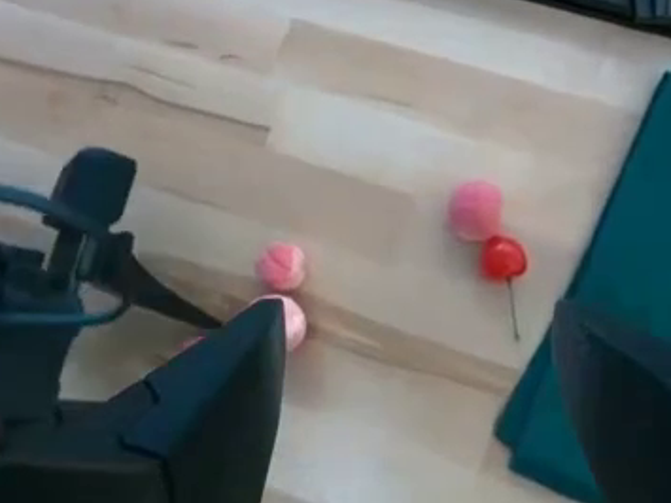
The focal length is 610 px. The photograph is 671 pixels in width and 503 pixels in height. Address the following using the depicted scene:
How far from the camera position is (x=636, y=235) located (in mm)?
321

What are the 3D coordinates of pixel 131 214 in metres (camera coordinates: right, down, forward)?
(-0.121, -0.022, 0.377)

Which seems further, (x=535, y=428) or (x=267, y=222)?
(x=267, y=222)

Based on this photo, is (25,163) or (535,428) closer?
(535,428)

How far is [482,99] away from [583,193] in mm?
81

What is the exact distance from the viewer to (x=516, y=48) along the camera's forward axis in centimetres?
36.1

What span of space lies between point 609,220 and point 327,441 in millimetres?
193

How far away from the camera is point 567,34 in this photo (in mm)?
358

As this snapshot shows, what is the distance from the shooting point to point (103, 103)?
39.4cm

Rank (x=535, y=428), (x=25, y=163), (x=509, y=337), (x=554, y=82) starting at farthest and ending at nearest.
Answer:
(x=25, y=163) > (x=554, y=82) > (x=509, y=337) > (x=535, y=428)

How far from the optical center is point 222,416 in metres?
0.072

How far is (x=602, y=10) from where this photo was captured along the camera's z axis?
1.155ft

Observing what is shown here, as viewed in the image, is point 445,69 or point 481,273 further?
point 445,69

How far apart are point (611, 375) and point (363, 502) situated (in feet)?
0.879

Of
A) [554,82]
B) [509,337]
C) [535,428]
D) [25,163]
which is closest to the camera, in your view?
[535,428]

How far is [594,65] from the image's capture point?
1.155ft

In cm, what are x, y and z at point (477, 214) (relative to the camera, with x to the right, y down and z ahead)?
(7.6, -2.0, 32.3)

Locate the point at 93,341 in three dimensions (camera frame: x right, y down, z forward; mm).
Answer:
(-137, 51, 365)

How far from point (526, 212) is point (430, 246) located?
5.8cm

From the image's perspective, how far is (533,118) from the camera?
35.2 cm

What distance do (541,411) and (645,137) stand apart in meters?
0.162

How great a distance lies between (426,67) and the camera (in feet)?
1.206

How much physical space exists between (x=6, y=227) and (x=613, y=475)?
386 millimetres
